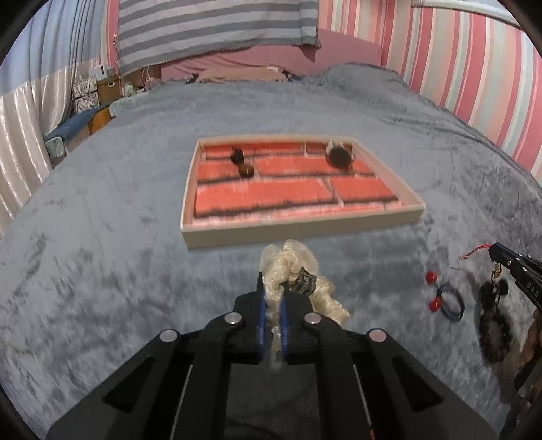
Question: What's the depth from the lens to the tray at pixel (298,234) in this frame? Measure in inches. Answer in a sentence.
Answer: The distance between the lens and the tray at pixel (298,234) is 9.1 inches.

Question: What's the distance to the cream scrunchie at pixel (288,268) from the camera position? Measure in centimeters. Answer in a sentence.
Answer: The cream scrunchie at pixel (288,268) sits 12.1 centimeters from the camera.

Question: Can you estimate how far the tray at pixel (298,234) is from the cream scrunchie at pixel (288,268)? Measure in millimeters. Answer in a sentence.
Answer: Taking depth into account, the cream scrunchie at pixel (288,268) and the tray at pixel (298,234) are 114 millimeters apart.

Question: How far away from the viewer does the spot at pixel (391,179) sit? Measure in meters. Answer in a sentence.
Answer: The spot at pixel (391,179) has a depth from the camera of 0.327 meters.

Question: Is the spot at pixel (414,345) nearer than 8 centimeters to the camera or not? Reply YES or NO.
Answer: NO

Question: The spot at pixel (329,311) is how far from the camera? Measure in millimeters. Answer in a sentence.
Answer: The depth of the spot at pixel (329,311) is 113 millimeters.

